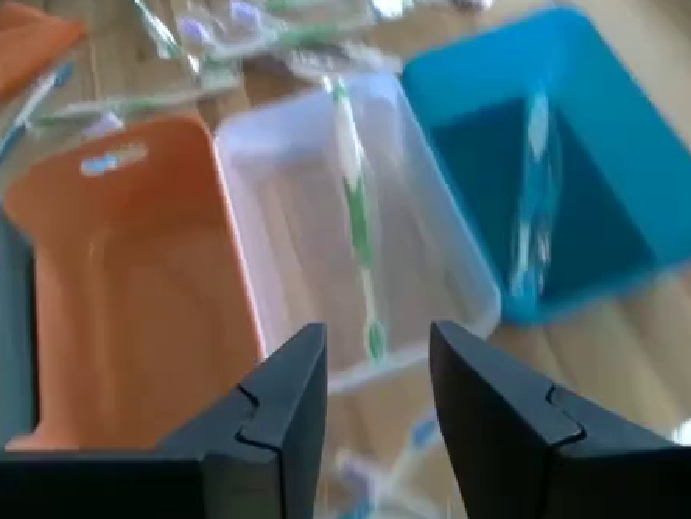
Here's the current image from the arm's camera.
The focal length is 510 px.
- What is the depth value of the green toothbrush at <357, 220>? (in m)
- 0.319 meters
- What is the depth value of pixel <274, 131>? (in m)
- 0.345 meters
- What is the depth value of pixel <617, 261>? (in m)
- 0.319 meters
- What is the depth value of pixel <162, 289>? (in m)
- 0.357 meters
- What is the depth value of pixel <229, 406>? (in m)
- 0.067 meters
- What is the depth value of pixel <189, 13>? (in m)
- 0.457 meters
